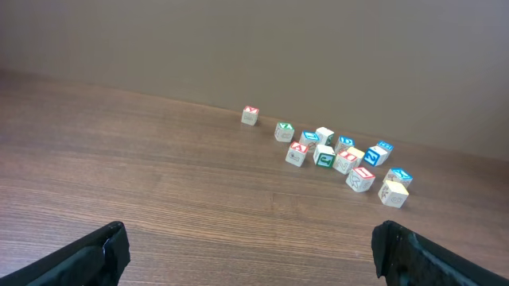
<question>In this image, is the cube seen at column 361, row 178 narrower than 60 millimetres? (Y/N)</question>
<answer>Y</answer>
